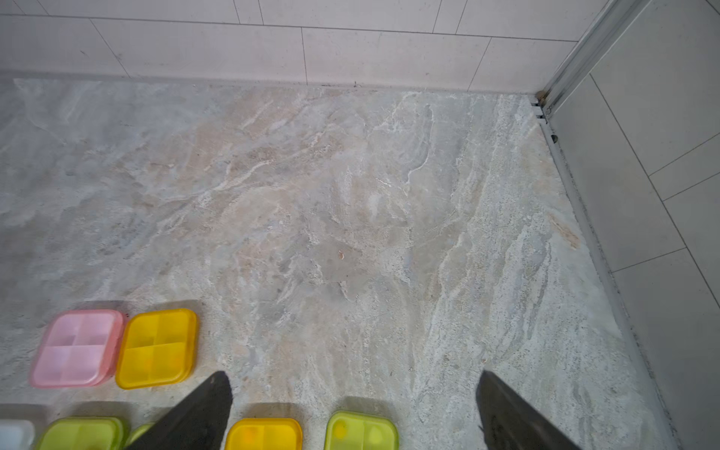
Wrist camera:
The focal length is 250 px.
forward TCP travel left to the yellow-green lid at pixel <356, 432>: 82 mm
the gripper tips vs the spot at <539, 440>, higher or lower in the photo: Higher
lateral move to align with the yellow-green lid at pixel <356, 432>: Right by 7 mm
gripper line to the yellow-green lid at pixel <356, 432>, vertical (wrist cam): Down by 184 mm
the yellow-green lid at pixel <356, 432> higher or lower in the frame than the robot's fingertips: Lower
